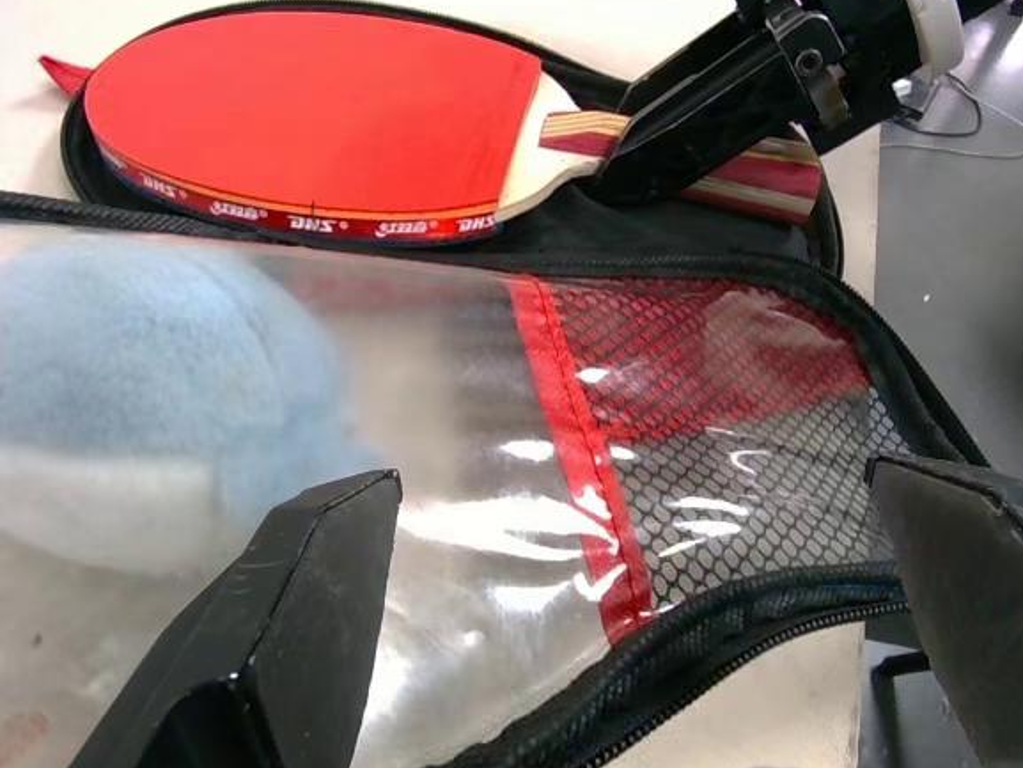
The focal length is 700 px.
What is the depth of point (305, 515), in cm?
7.8
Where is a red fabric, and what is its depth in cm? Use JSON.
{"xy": [612, 554], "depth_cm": 13.7}
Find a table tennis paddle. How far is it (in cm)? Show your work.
Pixel: (321, 149)
Edge pixels: (86, 101), (612, 150)
Apparent size = √((612 − 86)² + (150 − 101)²) = 528 px
Real size ≈ 16.3 cm
Distance = focal length × real size / apparent size = 700 × 16.3 / 528 = 21.6 cm
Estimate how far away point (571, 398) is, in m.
0.157
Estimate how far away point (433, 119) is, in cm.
23.1
